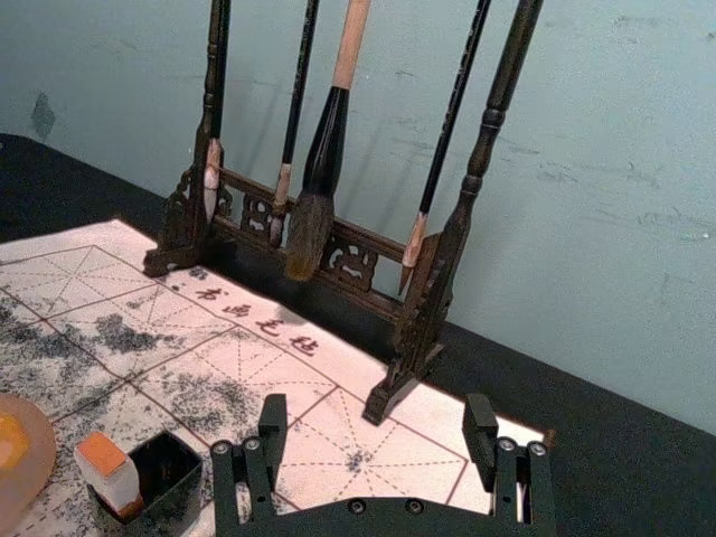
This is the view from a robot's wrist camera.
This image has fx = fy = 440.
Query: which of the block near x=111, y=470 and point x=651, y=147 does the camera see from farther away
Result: Point x=651, y=147, by depth.
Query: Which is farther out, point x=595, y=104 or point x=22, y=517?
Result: Point x=595, y=104 is farther.
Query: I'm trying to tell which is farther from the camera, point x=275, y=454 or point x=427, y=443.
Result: The farther one is point x=427, y=443.
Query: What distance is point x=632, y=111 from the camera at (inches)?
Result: Roughly 13.2 inches from the viewpoint.
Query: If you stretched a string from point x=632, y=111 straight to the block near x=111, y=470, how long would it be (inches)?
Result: It's about 15.6 inches.
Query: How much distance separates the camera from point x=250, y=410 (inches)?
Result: 11.2 inches from the camera.
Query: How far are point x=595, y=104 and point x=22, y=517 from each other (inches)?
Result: Around 17.4 inches.
